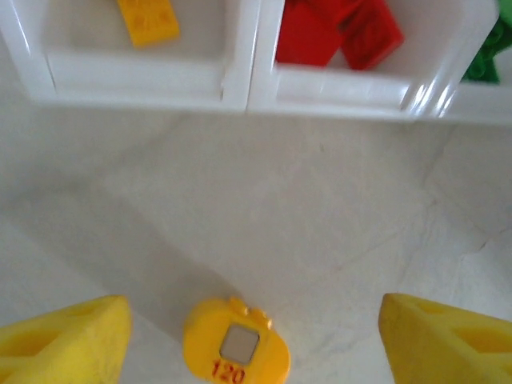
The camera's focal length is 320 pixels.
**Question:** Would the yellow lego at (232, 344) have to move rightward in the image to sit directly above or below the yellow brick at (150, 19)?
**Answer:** no

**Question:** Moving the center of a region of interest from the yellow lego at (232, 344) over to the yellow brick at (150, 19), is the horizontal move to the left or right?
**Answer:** left

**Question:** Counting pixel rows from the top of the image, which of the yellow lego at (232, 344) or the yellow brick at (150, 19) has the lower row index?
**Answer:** the yellow brick

